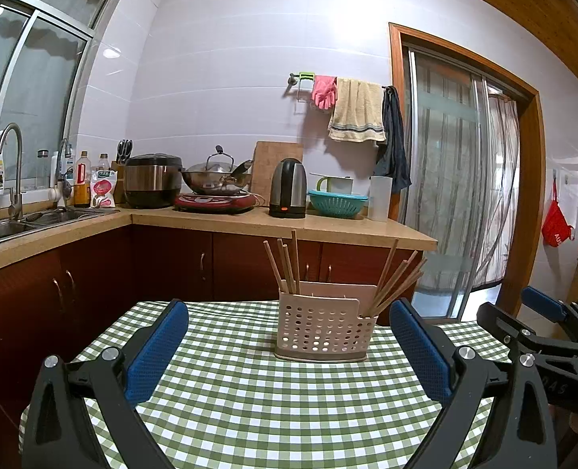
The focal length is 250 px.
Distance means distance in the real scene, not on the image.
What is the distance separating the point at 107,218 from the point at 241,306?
552 mm

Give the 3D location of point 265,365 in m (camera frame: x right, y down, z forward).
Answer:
(-0.042, 0.240, 0.404)

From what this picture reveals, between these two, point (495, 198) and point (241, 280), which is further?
point (495, 198)

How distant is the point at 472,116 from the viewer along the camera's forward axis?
1326 mm

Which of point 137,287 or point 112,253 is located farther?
point 137,287

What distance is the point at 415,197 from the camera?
4.903ft

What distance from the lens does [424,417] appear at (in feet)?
0.87

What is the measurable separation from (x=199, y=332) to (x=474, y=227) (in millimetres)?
1782

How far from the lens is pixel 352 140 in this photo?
114.6 centimetres

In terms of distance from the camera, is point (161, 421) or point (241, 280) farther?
point (241, 280)

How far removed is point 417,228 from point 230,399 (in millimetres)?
1605

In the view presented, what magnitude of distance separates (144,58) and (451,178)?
2361mm

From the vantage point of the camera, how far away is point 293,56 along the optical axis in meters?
1.15

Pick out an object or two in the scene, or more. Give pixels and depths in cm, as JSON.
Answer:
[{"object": "perforated holder", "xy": [322, 330], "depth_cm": 40.8}]

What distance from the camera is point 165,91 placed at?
1227 mm

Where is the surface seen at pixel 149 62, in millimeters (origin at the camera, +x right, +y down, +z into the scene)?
(-969, -1187, 1185)

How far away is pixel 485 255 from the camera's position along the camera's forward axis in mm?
1564

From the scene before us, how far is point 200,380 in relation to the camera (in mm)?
340
